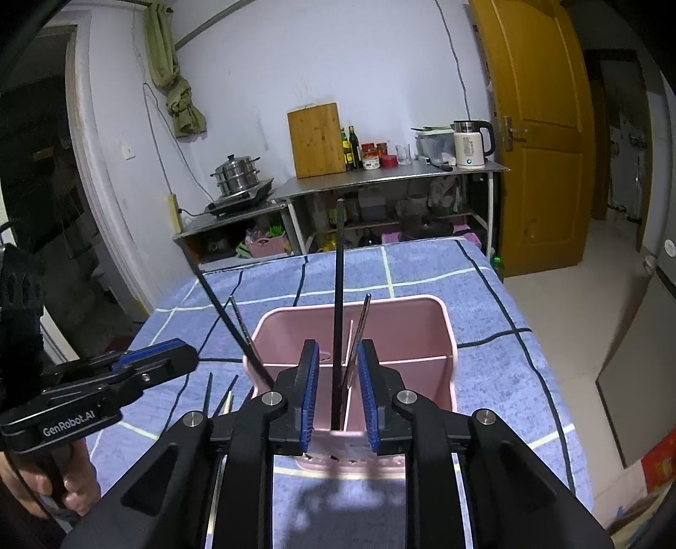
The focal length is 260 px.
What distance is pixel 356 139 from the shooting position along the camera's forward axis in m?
1.35

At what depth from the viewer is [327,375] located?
7.28 inches

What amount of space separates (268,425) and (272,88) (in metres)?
1.75

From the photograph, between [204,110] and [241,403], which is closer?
[241,403]

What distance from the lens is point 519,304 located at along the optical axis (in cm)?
118.6

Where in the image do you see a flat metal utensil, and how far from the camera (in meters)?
(361, 330), 0.206 meters

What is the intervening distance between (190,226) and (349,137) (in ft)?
3.52

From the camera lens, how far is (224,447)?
2.39 inches

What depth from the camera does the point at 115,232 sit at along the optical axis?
0.95 meters

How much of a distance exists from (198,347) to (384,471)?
367 millimetres

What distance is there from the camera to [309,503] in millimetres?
182

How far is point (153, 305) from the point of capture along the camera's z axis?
1200 mm

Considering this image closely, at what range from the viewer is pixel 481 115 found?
1183 millimetres

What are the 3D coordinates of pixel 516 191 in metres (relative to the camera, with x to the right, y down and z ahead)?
(0.983, -0.503, 1.099)

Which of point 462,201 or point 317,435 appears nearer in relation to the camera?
point 317,435

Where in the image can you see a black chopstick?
(338, 304)

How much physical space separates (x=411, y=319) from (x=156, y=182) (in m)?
1.56

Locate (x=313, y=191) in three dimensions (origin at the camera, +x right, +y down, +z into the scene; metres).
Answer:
(-0.105, -0.427, 1.148)

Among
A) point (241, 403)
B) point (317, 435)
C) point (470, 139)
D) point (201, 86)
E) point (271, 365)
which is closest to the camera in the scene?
point (317, 435)
